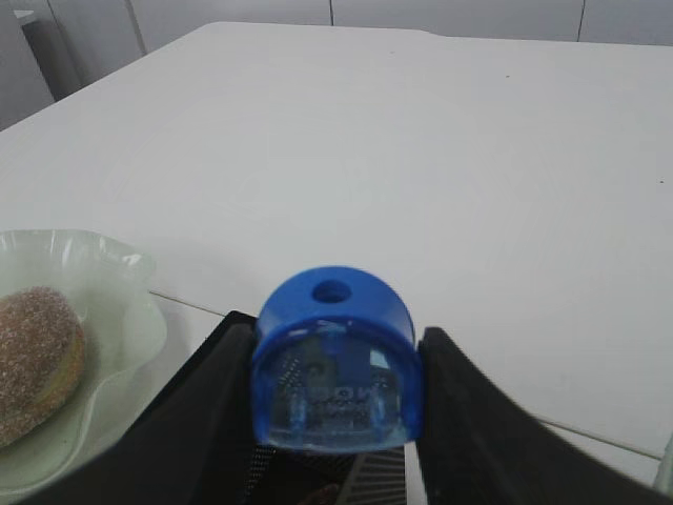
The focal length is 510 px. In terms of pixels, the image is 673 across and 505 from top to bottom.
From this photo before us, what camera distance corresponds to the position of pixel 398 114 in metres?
0.584

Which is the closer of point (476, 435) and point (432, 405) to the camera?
point (476, 435)

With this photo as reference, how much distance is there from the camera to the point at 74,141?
0.618 metres

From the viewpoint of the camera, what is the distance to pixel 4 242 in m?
0.361

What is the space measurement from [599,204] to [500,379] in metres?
0.197

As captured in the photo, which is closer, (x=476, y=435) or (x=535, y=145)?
(x=476, y=435)

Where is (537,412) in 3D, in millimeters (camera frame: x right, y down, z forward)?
(105, 95, 274)

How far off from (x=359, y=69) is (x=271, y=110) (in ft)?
0.506

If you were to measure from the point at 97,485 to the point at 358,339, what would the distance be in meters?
0.050

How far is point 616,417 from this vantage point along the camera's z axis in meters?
0.267

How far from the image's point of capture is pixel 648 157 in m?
0.458

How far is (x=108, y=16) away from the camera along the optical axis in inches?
46.91

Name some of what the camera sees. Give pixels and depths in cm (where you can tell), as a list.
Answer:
- green plate (117, 274): 34.3 cm
- blue pencil sharpener (337, 359): 10.0 cm
- black mesh pen holder (285, 471)
- bread (37, 359): 28.0 cm

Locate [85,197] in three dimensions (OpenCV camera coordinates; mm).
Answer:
(-247, -35, 507)

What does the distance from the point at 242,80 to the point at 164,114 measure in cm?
12.7

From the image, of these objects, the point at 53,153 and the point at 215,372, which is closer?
the point at 215,372

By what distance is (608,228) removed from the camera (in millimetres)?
388

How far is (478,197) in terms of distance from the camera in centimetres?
43.8
